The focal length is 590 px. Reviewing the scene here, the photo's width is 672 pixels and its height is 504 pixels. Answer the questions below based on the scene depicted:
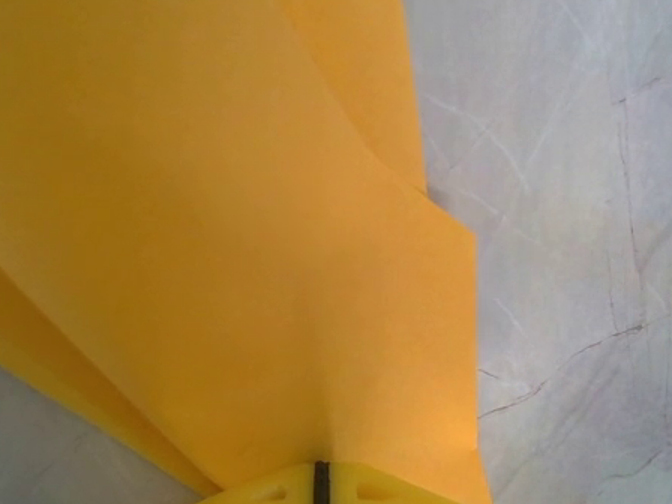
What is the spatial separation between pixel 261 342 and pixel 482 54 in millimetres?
52

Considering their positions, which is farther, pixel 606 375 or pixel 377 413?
pixel 606 375

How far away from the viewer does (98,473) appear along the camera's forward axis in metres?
0.071

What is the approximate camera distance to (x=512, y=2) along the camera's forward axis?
0.088 metres

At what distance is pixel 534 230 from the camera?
0.107m

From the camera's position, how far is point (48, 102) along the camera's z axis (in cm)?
5.8

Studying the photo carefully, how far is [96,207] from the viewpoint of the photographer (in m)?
0.063

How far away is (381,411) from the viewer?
0.096 meters

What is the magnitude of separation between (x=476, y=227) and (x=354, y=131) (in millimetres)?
30

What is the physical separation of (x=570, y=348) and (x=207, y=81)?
0.316 feet

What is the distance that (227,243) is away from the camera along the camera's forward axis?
73 millimetres

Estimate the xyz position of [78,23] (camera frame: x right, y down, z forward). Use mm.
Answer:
(-25, -22, 57)

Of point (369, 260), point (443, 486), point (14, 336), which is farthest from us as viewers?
point (443, 486)

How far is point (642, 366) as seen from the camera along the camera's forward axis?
5.85 inches

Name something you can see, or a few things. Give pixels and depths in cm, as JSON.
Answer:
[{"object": "paper plane", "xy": [191, 179], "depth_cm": 6.8}]

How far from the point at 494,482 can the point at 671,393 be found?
7.2 centimetres

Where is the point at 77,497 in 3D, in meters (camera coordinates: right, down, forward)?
(-0.032, 0.030, 0.070)

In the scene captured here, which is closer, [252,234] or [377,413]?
[252,234]
